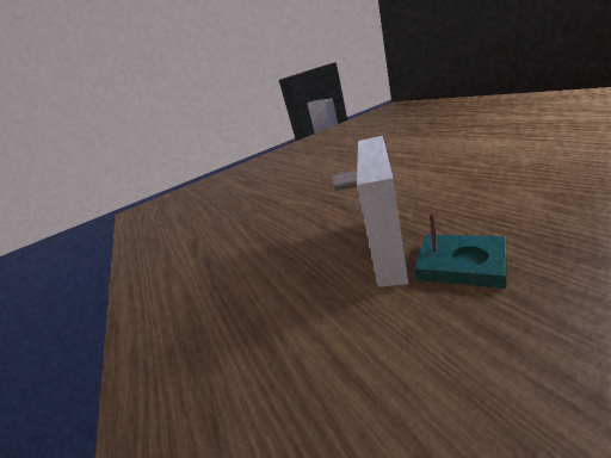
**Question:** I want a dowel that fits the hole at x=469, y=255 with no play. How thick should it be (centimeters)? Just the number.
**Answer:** 3

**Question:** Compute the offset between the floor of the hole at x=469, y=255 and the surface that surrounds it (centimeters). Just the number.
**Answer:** 1

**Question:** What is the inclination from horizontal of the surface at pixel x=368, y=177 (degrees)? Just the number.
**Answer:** 1

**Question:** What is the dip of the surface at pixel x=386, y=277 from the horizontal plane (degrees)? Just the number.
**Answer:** 90

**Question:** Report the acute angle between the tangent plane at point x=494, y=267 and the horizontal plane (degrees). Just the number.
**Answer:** 0

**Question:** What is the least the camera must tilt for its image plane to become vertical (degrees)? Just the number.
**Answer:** 27

